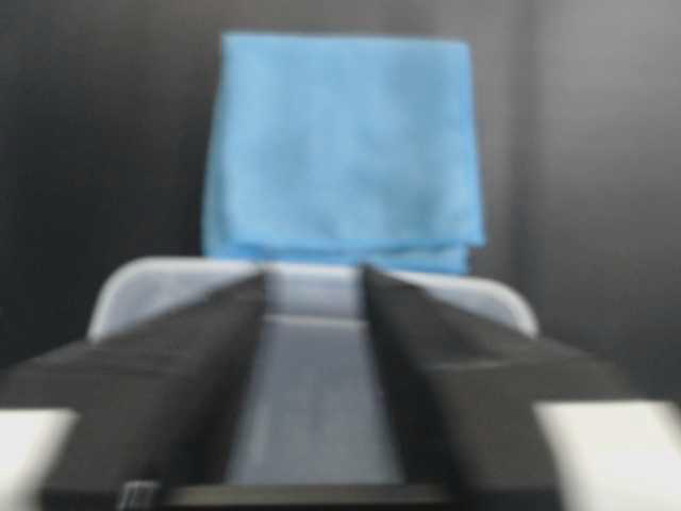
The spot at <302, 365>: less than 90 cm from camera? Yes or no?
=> Yes.
